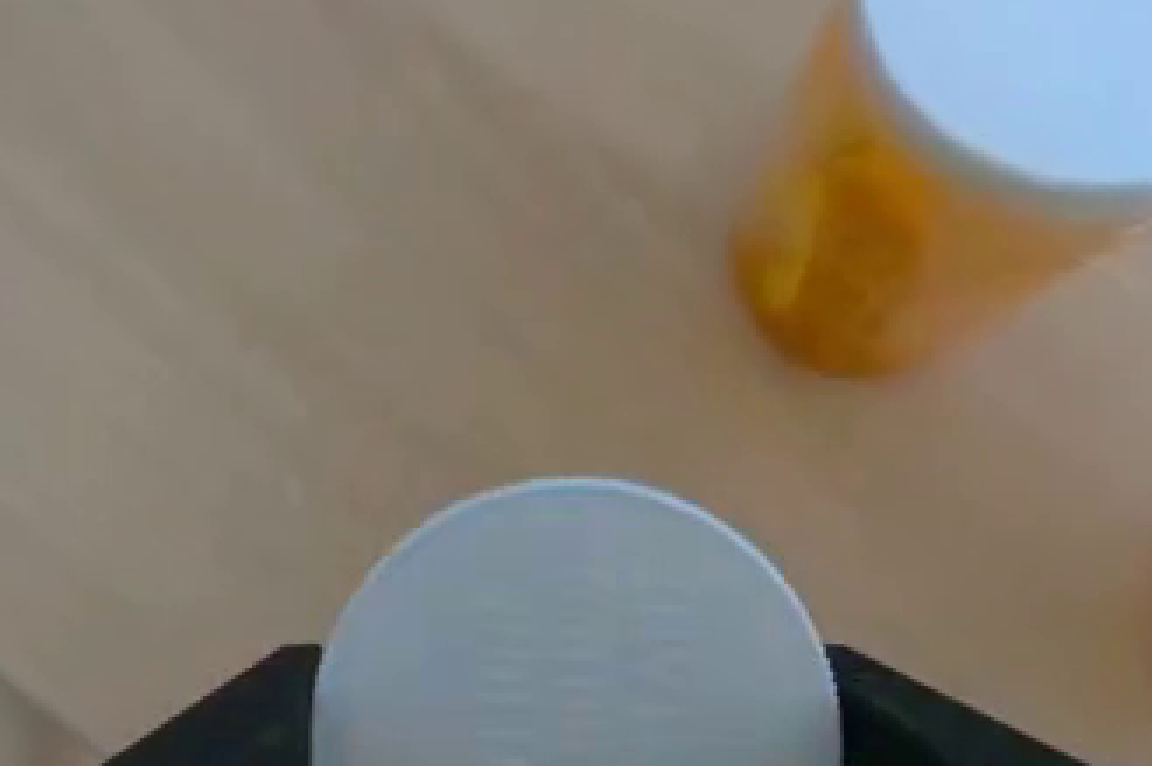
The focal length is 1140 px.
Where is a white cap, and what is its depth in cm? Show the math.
Pixel: (572, 694)
Edge pixels: (313, 746), (838, 746)
Size in the image = 838 - 313 = 525 px
Real size ≈ 4.4 cm
Distance from the camera = focal length * real size / size in the image = 1140 * 4.4 / 525 = 9.6 cm
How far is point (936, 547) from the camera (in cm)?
17.3
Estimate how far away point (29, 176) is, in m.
0.183
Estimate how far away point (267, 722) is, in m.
0.086
